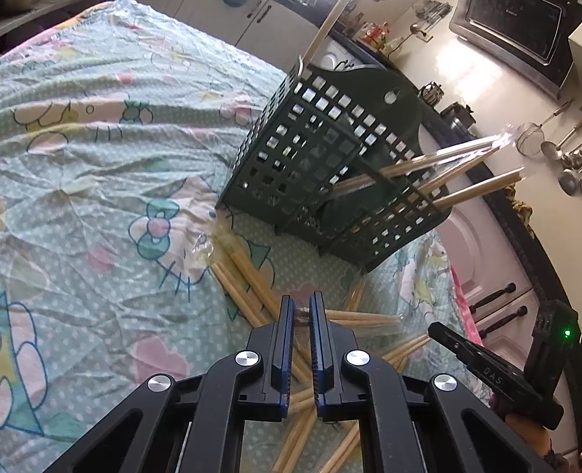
range to the tablecloth at pixel (70, 176):
14.4 centimeters
camera range to the surface at (520, 273):
43.7 centimeters
proximity winner the surface at (361, 259) vs the surface at (442, 204):
The surface at (442, 204)
